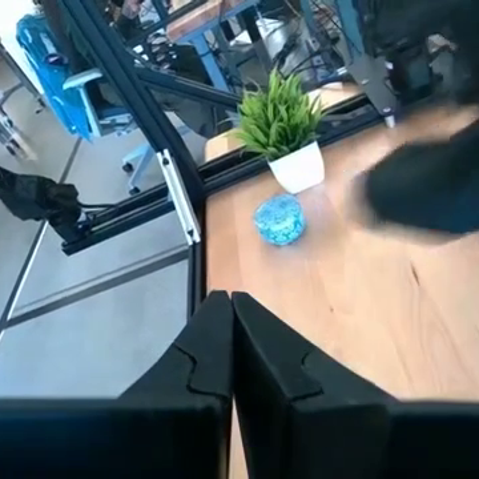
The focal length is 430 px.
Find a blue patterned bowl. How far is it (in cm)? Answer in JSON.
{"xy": [278, 217], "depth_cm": 53.3}
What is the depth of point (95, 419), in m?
0.03
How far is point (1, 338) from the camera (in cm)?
235.4
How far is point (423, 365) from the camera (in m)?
0.37
